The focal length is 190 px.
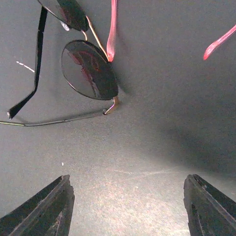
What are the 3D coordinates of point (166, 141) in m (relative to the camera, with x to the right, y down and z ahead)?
(0.039, 0.018, 0.154)

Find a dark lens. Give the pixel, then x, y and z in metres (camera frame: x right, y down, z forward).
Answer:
[88, 68], at (-0.023, -0.037, 0.148)

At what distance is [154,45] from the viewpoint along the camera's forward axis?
0.165 m

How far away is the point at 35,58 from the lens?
0.206m

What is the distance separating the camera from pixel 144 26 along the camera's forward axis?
0.170m

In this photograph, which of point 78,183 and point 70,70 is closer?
point 70,70

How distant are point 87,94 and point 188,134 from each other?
83mm

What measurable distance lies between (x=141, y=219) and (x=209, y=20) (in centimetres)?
16.9

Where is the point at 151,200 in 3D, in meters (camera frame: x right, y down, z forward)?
(0.027, 0.067, 0.155)

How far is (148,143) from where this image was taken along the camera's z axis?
0.525 ft

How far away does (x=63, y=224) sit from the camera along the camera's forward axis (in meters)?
0.082

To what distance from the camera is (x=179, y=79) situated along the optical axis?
155 millimetres

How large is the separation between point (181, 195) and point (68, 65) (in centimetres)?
13.0

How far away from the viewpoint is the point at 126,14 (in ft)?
0.584

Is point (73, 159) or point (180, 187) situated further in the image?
point (73, 159)

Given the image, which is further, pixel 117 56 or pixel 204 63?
pixel 117 56

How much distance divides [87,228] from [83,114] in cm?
10.6

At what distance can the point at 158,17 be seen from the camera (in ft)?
0.544
